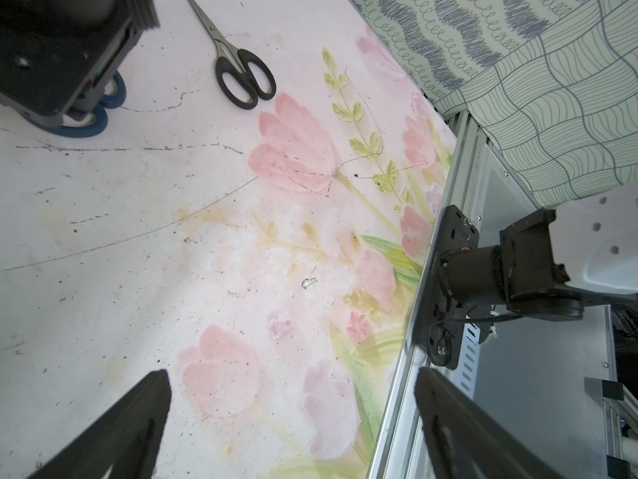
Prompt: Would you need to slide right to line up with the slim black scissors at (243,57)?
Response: No

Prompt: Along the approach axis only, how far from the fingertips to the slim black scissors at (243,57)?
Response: Roughly 9.5 inches ahead of the tips.

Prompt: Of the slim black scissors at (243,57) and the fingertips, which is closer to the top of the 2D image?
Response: The slim black scissors at (243,57) is closer to the top edge than the fingertips.

